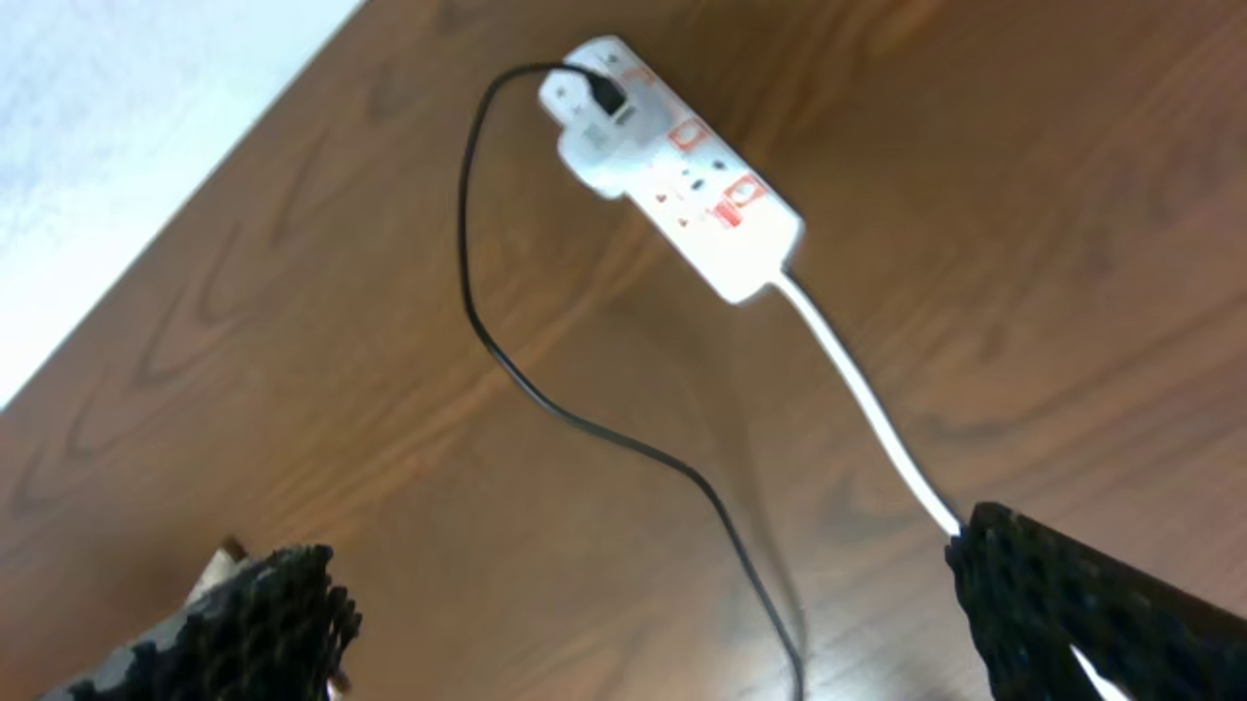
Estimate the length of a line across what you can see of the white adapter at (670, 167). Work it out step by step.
Physical size: about 6.5 cm
Endpoints: (636, 203), (708, 129)
Apparent size = sqrt((708 - 636)^2 + (203 - 129)^2) = 103 px
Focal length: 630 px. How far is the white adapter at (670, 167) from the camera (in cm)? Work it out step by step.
Distance from the camera = focal length * physical size / apparent size = 630 * 6.5 / 103 = 39.8 cm
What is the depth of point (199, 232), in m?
0.571
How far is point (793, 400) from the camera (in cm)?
38.7
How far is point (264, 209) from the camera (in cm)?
54.8
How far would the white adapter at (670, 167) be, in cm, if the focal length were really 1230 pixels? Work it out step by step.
Distance from the camera = focal length * physical size / apparent size = 1230 * 6.5 / 103 = 77.6 cm
